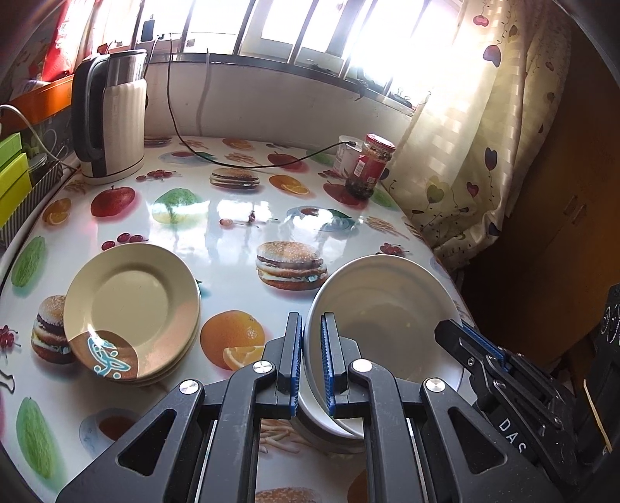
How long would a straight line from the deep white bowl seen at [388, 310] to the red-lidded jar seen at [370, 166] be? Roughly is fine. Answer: 37 cm
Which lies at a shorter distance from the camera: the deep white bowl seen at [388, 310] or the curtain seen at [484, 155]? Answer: The deep white bowl
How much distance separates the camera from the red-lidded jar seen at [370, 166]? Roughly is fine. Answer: 45 cm
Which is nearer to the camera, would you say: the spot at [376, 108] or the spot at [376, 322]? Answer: The spot at [376, 322]
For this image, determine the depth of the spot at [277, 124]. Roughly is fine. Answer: 55 cm
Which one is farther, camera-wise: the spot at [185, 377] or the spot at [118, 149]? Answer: The spot at [118, 149]
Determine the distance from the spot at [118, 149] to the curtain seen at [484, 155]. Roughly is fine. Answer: 86 cm
